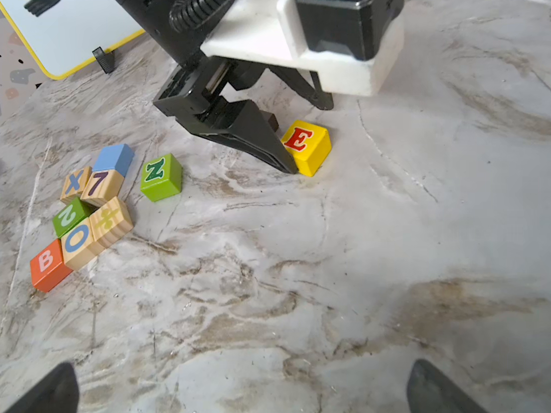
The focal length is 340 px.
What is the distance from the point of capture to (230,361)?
197 millimetres

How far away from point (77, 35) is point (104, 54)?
0.04 metres

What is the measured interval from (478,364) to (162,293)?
0.18 meters

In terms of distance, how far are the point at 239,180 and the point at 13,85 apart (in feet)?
1.73

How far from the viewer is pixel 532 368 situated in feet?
0.52

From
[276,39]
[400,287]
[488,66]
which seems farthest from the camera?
[488,66]

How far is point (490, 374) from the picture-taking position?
162 millimetres

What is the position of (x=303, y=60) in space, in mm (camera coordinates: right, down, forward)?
(12, -60, 146)

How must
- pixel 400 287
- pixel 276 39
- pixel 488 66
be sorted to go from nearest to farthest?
pixel 276 39, pixel 400 287, pixel 488 66

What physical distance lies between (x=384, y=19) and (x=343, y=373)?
153 mm

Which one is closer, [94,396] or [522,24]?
[94,396]

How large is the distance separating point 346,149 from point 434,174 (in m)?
0.06

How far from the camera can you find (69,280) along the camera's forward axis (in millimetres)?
267

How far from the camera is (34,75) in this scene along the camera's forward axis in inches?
21.50

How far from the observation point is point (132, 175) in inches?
12.14

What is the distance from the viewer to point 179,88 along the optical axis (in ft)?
0.62

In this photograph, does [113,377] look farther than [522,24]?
No

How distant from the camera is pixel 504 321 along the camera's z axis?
170mm

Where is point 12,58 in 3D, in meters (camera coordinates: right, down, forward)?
(-0.445, -0.233, 0.513)

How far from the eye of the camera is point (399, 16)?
136 mm

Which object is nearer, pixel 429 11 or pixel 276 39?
pixel 276 39

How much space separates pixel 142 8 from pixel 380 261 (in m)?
0.18

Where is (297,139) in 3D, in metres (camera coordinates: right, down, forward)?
(0.014, -0.045, 0.241)
